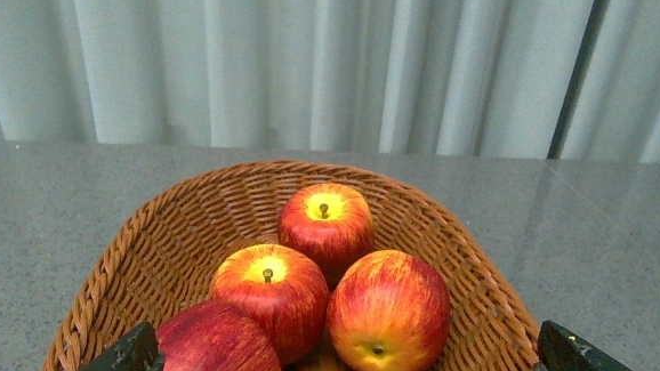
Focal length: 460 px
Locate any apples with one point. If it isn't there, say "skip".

<311, 296>

